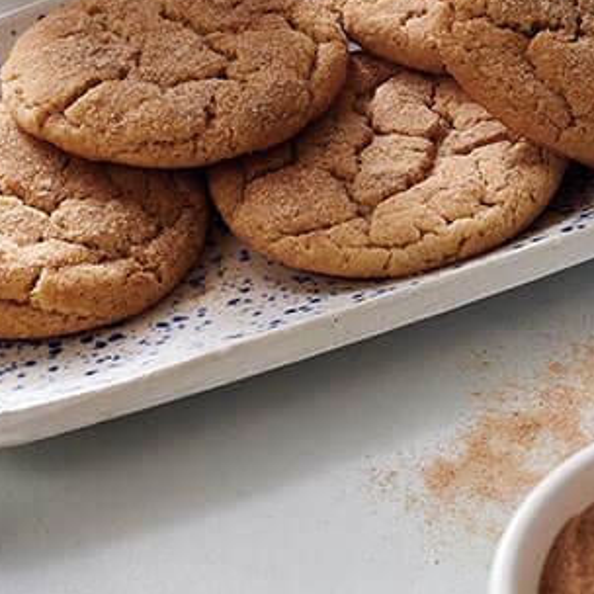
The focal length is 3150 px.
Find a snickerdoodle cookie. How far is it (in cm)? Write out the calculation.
Pixel: (389, 178)
Opposite edges: (217, 202), (561, 159)
Size in the image = √((561 − 217)² + (202 − 159)²) = 347 px
Real size ≈ 8.3 cm
Depth = focal length × real size ÷ size in the image = 3150 × 8.3 ÷ 347 = 75.3 cm
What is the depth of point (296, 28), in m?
0.777
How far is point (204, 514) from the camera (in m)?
0.716
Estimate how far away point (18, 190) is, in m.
0.748
